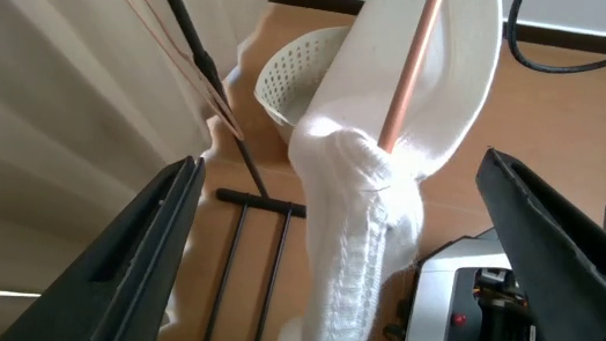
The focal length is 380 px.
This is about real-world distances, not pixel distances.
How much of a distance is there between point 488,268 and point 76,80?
1076 millimetres

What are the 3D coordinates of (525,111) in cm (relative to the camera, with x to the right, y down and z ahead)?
(82.3, -21.8, 136.5)

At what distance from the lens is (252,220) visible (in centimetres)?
129.5

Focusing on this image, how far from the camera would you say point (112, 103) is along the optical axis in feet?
2.533

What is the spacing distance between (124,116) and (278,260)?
66.0 centimetres

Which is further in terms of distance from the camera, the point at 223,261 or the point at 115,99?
the point at 223,261

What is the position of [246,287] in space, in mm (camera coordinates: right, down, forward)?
(-183, 382, 1216)

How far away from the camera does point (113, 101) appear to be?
77.4cm

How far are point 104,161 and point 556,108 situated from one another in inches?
58.30

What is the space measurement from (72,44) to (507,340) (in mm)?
1200

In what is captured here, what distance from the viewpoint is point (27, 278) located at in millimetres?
655

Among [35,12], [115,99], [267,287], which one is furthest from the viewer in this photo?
[267,287]

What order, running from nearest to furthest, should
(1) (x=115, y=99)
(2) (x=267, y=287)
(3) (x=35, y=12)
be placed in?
1. (3) (x=35, y=12)
2. (1) (x=115, y=99)
3. (2) (x=267, y=287)

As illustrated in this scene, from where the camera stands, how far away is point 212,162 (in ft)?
4.486

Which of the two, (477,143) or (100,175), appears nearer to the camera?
(100,175)

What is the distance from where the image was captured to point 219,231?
129.2 centimetres

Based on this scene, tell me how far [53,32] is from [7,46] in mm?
80

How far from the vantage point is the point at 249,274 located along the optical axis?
1.229 m

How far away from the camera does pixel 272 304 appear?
1.189 meters

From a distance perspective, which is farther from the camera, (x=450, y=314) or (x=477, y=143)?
(x=477, y=143)

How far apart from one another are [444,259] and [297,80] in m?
0.760

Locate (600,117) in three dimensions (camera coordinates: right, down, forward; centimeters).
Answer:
(108.3, -19.4, 133.0)

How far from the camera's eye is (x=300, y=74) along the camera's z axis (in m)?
1.319
